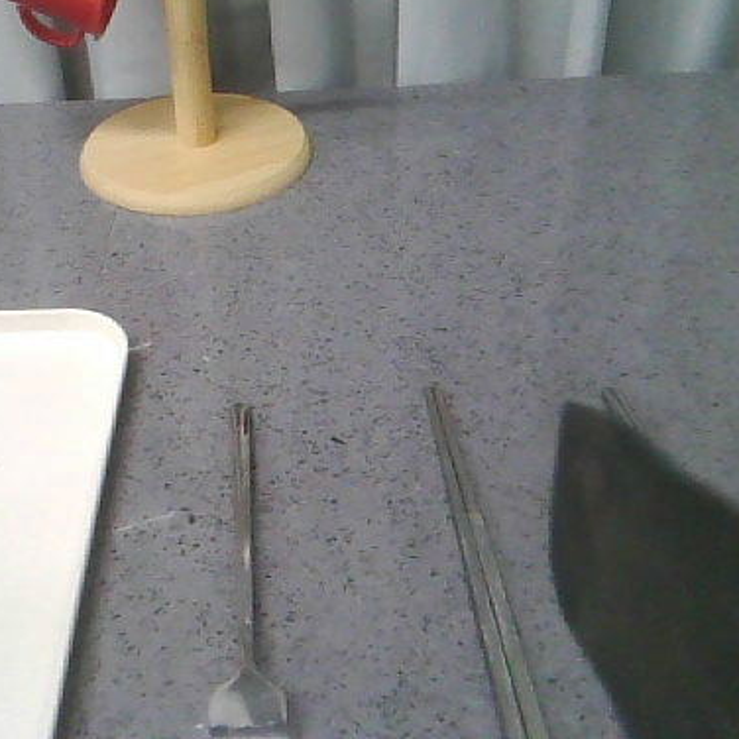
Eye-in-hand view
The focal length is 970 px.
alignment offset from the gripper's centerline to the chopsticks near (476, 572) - right: 8.3 centimetres, down: 16.4 centimetres
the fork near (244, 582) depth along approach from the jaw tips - 19.0 centimetres
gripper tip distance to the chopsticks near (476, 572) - 26.4 centimetres
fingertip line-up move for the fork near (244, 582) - left: 0.0 centimetres, down: 16.8 centimetres
